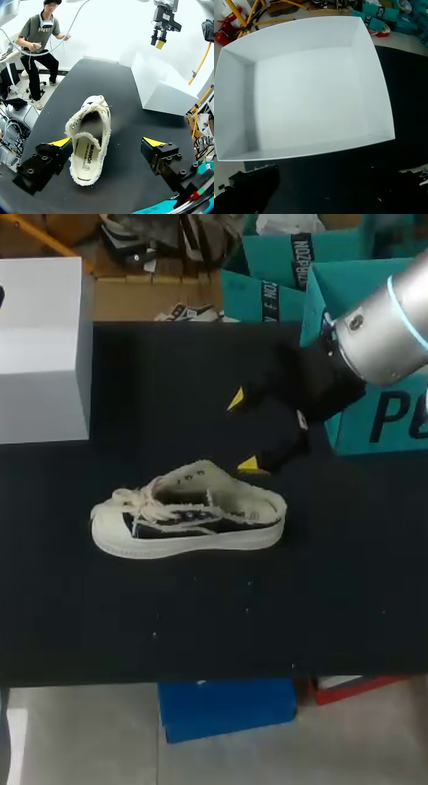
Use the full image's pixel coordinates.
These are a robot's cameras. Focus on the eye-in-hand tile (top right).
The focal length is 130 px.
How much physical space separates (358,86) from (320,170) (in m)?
0.265

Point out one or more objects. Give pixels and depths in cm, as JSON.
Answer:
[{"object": "shoebox", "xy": [233, 108], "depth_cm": 29.8}]

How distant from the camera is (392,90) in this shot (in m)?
0.359

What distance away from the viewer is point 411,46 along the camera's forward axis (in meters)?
1.247

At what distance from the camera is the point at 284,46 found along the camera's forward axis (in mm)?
336

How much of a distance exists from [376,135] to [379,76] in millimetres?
138

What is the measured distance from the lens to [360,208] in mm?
295

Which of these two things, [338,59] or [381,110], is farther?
[338,59]

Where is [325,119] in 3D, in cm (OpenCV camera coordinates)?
(1.3, 3.6, 34.3)

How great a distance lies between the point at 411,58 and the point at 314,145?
48.5 cm

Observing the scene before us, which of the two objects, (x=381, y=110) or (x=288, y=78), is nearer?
(x=381, y=110)

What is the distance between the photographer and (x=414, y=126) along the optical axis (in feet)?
1.112

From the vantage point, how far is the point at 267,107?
13.83 inches

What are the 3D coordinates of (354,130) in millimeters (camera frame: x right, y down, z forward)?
(95, 64, 338)

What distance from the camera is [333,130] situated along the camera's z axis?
33.8 cm

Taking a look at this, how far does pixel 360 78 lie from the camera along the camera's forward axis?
13.92 inches

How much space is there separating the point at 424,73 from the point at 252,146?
68.1cm

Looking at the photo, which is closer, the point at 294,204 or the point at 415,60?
the point at 294,204
